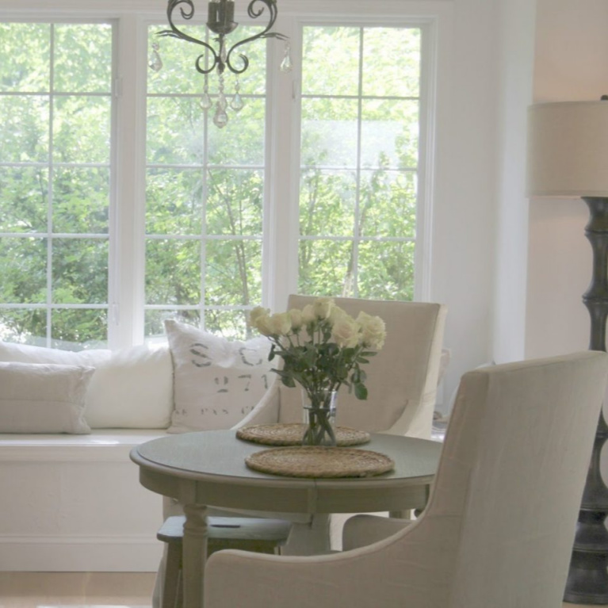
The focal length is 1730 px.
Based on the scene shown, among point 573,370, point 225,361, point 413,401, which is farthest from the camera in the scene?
point 225,361

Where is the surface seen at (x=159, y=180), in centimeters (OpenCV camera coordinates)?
(-67, -57, 799)

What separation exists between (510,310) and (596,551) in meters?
1.28

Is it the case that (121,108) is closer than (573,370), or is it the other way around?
(573,370)

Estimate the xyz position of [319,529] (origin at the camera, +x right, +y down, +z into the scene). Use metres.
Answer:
(0.04, 0.62, 4.77)

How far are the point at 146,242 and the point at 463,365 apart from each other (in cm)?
157

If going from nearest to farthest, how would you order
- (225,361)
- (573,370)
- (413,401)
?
1. (573,370)
2. (413,401)
3. (225,361)

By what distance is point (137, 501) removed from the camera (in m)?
6.83

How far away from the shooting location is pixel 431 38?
798 centimetres

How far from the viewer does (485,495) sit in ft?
10.8

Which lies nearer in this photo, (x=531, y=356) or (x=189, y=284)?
(x=531, y=356)

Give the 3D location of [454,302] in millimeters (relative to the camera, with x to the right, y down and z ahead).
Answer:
(696, -7, 7971)

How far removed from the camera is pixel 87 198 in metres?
7.96

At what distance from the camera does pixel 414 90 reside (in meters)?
8.06

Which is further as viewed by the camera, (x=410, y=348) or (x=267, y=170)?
(x=267, y=170)

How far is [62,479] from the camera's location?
22.2ft

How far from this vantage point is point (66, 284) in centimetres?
799

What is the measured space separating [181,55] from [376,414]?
8.19ft

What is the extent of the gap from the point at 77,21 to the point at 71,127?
1.59 feet

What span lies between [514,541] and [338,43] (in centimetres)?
488

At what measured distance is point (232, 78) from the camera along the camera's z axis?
801cm

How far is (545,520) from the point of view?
3.57 m

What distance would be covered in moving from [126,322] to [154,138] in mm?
858
